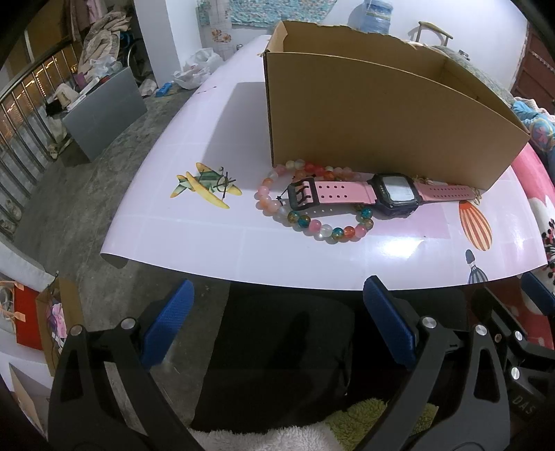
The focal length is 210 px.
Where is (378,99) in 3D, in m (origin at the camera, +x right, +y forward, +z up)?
(0.070, 0.122, 0.086)

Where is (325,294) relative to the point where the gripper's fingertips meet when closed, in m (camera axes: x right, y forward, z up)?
(0.035, 0.020, -0.020)

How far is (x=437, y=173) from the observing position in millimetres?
178

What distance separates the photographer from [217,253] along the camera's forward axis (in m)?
0.16

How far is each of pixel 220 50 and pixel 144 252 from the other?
6.494 ft

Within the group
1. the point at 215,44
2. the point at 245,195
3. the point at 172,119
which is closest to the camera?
the point at 245,195

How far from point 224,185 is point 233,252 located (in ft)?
0.22

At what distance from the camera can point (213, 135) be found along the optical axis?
0.746ft

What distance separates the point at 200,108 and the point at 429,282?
0.34m

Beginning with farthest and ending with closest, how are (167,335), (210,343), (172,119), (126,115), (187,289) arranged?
(126,115)
(210,343)
(172,119)
(187,289)
(167,335)

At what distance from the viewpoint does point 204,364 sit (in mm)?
503

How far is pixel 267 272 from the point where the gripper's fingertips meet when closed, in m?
0.02

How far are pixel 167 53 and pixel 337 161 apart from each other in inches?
69.59

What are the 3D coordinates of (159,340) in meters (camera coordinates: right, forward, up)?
(-0.048, 0.066, -0.048)

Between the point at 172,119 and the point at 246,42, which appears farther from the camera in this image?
the point at 246,42

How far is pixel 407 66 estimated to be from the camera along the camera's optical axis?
0.788 feet

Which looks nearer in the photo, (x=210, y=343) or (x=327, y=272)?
(x=327, y=272)

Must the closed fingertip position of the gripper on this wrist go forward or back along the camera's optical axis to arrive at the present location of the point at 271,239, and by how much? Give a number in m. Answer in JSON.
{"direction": "forward", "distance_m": 0.033}

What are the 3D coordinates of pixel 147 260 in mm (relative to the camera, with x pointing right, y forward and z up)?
(-112, 154, -34)

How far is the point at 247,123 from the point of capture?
0.23 metres

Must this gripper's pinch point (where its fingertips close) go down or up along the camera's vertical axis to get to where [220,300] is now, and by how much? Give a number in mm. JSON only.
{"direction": "down", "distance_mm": 210}

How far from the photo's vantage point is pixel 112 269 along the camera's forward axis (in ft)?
2.02

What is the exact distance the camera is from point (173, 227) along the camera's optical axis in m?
0.17

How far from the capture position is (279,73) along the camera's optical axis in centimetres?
11.5

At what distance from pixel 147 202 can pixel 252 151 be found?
11.9 cm

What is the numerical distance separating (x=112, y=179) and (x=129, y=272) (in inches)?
21.90

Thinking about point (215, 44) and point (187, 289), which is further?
point (215, 44)
